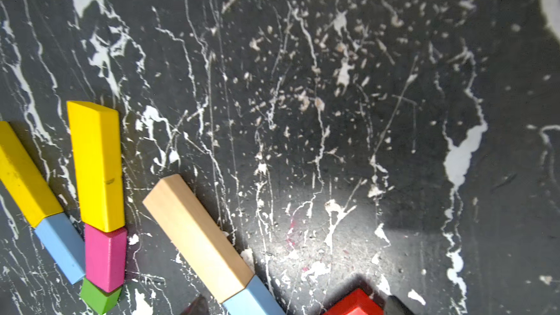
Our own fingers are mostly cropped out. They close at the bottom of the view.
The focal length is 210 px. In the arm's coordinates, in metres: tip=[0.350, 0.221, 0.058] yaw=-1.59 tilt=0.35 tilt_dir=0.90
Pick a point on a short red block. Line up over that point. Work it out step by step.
Short red block: pixel (105, 245)
Where the gripper would land: (319, 249)
Error right in the image ≈ -0.177 m
Error up in the image ≈ -0.018 m
Image right, in the arm's axes = (cos(yaw), sin(yaw)) = (cos(-1.59), sin(-1.59)) = (-0.019, -1.000)
Image up, in the arm's axes = (-sin(yaw), cos(yaw)) = (1.000, -0.019)
Move = error right × image right + error up × image up = -0.177 × (-0.019, -1.000) + (-0.018) × (1.000, -0.019) = (-0.015, 0.177) m
Target = tip + move = (0.350, 0.221) + (-0.015, 0.177) = (0.335, 0.398) m
Length of the move = √((-0.015)² + 0.177²) = 0.178 m
Lined up before moving (within 0.02 m)? 0.178 ≥ 0.02, so no
